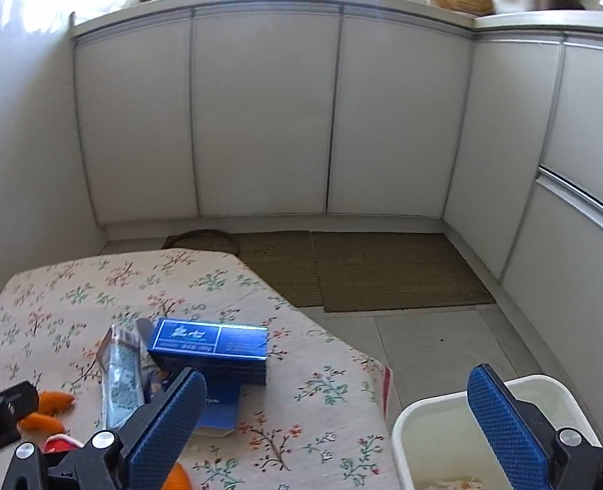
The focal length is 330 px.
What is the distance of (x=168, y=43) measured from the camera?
28.54 inches

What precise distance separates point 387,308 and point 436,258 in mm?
315

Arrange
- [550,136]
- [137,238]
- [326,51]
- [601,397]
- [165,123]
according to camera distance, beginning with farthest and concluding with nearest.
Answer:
[137,238]
[165,123]
[326,51]
[550,136]
[601,397]

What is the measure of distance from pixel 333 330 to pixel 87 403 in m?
0.544

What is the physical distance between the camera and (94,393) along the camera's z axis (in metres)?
0.259

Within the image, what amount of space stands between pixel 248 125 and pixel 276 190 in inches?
8.43

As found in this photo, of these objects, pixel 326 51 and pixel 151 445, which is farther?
pixel 326 51

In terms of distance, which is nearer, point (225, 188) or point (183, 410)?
point (183, 410)

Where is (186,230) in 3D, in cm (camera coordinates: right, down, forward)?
(-38.4, -5.3, 104.3)

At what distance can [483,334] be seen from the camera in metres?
0.679

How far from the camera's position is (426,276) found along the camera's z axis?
883 mm

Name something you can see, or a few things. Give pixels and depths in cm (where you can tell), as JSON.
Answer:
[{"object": "white bin", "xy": [407, 432]}, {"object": "blue box", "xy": [211, 343], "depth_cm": 26.1}, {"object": "brown floor mat", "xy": [374, 269], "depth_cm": 91.1}]

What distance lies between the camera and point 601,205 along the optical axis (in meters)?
0.381

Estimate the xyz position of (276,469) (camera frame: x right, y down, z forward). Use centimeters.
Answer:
(-2.4, 17.2, 21.0)

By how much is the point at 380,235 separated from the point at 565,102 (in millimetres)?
726

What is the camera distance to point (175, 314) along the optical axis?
1.177ft

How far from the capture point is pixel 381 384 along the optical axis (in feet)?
1.093

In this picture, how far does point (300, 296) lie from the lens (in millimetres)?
805
